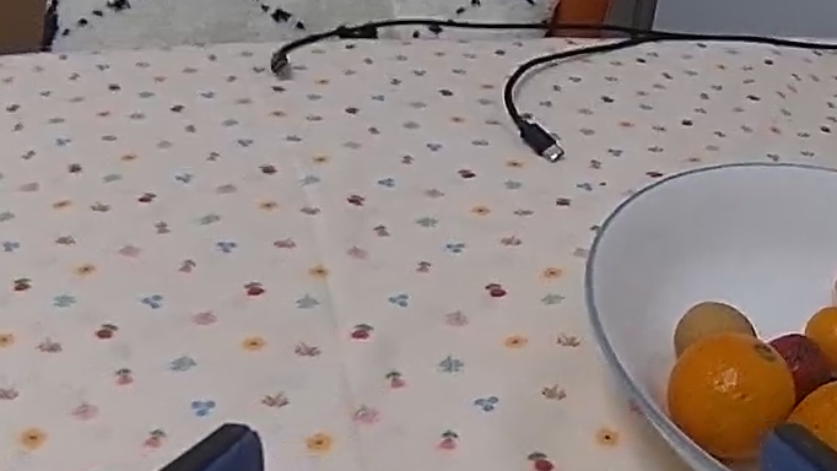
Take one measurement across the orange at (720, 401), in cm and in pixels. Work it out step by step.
Actual span ≈ 3.4 cm
Opposite edges: (691, 440), (765, 345)
Span in the image = √((765 - 691)² + (440 - 345)²) = 120 px
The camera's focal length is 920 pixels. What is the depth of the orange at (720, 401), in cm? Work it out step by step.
Depth = focal length · actual span / span in the image = 920 · 3.4 / 120 = 26.1 cm
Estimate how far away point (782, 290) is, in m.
0.338
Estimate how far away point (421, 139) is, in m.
0.427
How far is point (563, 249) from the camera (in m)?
0.361
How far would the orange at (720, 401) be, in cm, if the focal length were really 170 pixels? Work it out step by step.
Depth = focal length · actual span / span in the image = 170 · 3.4 / 120 = 4.8 cm
